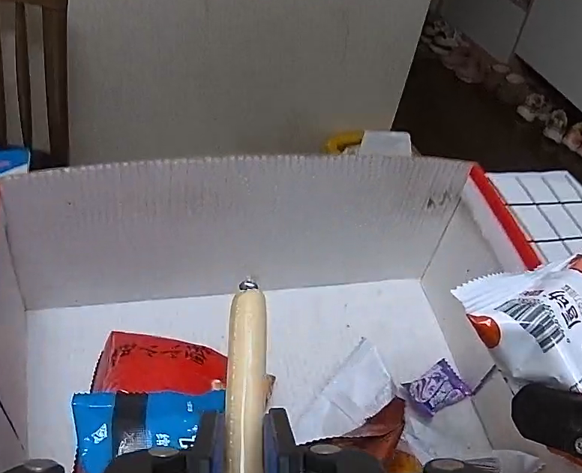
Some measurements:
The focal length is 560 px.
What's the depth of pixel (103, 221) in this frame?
Roughly 11.5 inches.

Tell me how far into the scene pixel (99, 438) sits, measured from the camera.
It's roughly 8.3 inches from the lens.

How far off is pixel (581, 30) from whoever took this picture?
Roughly 79.6 inches from the viewpoint.

